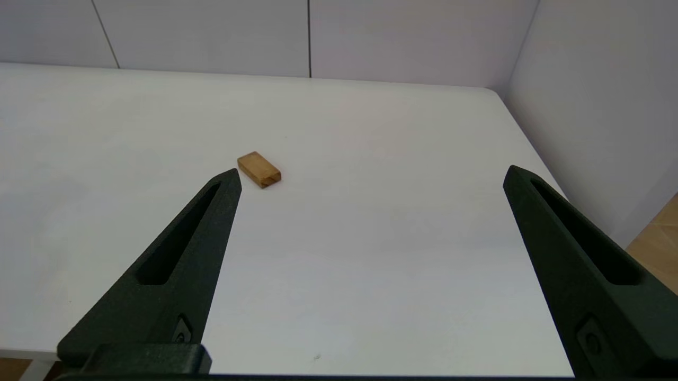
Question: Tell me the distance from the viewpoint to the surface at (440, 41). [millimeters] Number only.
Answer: 602

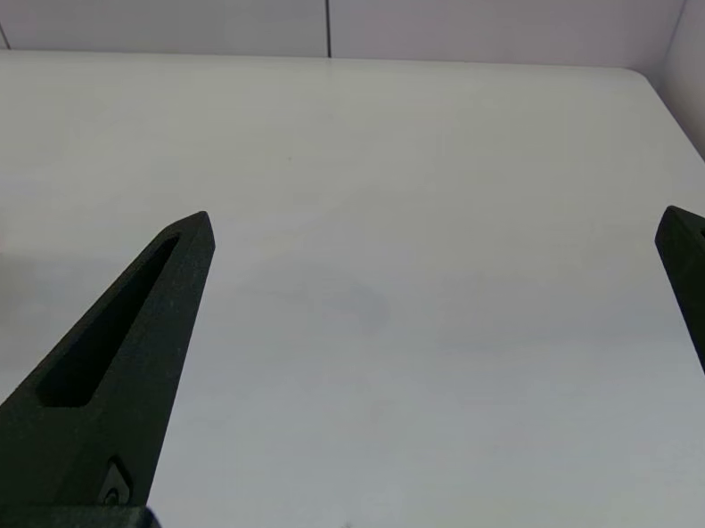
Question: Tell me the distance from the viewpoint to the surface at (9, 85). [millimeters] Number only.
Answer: 625

